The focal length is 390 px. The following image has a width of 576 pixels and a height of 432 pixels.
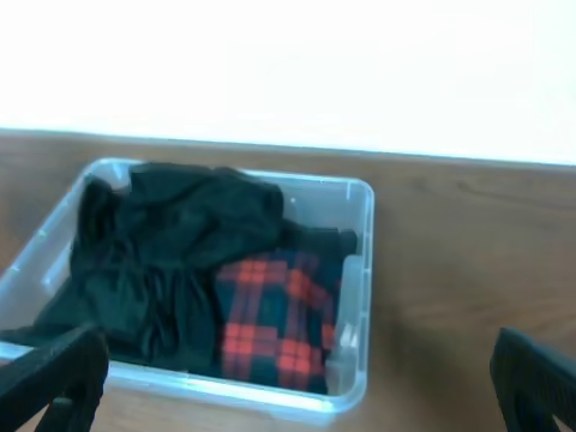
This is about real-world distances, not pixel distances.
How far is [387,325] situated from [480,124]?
0.386 meters

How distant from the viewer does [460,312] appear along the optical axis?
50.7 centimetres

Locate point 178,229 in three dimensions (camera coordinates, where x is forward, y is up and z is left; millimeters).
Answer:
(455, -16, 127)

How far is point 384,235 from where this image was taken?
1.968 ft

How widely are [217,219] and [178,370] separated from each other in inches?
6.95

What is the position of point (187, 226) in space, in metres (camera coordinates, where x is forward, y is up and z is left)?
(0.459, -0.012, 0.117)

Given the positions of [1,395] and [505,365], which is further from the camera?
[505,365]

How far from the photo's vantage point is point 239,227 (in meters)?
0.459

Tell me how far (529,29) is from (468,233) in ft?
0.985

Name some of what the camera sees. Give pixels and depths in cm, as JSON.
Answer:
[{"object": "pale wall", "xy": [303, 72], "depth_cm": 63.4}, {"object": "container", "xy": [357, 299], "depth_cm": 40.5}]

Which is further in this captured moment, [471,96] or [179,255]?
[471,96]

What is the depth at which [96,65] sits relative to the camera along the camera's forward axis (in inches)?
27.18

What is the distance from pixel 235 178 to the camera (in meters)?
0.486

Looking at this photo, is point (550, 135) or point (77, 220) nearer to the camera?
point (77, 220)

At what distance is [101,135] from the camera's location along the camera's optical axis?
2.677 ft

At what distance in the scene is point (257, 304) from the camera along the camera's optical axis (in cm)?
40.9

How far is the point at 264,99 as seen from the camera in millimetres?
683

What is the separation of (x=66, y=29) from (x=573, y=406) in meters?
0.792
